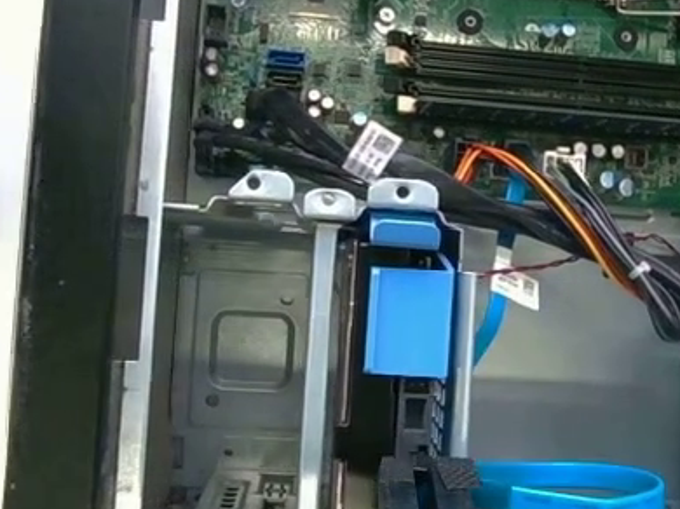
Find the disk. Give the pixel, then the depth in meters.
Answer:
(403,321), 0.166 meters

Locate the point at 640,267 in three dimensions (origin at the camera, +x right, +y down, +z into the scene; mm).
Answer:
(114, 5, 255)

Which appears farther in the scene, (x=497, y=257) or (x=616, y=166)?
(x=616, y=166)

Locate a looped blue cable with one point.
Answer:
(579, 494)

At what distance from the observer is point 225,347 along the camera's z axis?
323mm

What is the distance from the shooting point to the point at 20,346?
150 mm

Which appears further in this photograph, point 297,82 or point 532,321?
point 532,321

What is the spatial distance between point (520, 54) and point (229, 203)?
18.6 centimetres

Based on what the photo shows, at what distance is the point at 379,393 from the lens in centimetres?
17.4

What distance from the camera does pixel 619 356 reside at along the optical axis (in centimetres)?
33.3

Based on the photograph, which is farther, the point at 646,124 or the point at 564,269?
the point at 564,269

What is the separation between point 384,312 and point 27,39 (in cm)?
24.8

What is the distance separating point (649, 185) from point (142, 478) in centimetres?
25.8

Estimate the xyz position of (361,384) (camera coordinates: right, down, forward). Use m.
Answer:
(0.006, 0.032, 0.173)

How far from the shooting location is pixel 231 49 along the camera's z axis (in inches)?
12.03

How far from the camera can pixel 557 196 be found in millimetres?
262

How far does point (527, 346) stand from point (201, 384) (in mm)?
154

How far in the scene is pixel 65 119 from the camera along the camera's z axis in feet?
0.491

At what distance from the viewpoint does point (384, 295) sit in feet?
0.545
